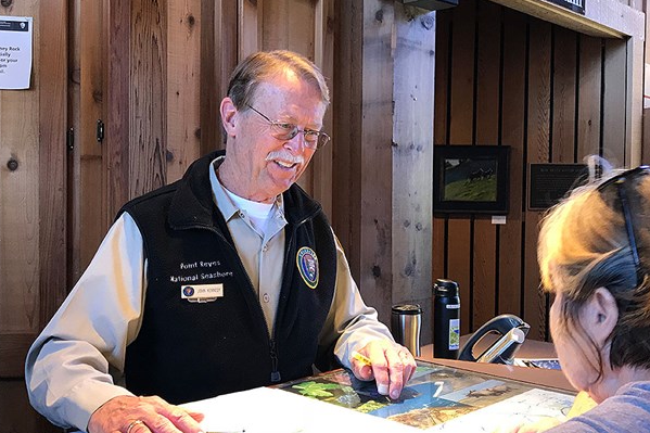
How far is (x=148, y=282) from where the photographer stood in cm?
182

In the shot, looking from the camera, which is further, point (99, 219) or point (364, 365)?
point (99, 219)

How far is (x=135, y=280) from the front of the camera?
1790 mm

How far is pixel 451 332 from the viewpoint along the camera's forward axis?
2340 millimetres

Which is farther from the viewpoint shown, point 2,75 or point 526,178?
point 526,178

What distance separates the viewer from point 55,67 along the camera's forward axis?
2.38m

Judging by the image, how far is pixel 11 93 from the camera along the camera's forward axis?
7.71ft

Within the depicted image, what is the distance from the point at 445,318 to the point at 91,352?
1193mm

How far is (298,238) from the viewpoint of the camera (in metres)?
2.13

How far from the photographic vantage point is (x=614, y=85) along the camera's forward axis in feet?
17.5

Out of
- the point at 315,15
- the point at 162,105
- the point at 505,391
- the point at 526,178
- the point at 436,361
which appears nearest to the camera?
the point at 505,391

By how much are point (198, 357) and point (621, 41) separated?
460 centimetres

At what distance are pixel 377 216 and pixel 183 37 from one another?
123 cm

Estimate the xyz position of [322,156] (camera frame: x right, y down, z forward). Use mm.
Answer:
(-10, -273, 3158)

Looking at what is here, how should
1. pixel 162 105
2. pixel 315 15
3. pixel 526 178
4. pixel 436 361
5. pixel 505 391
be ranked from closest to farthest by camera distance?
pixel 505 391 → pixel 436 361 → pixel 162 105 → pixel 315 15 → pixel 526 178

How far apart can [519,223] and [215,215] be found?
4.20 metres

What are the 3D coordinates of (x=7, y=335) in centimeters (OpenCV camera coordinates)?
(-108, 41, 234)

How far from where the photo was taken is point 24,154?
236 cm

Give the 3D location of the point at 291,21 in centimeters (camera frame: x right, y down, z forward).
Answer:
(-15, -85, 299)

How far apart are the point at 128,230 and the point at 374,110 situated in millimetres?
1667

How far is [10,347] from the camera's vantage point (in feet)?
7.67

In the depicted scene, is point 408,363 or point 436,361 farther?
point 436,361

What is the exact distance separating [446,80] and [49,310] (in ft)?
13.9
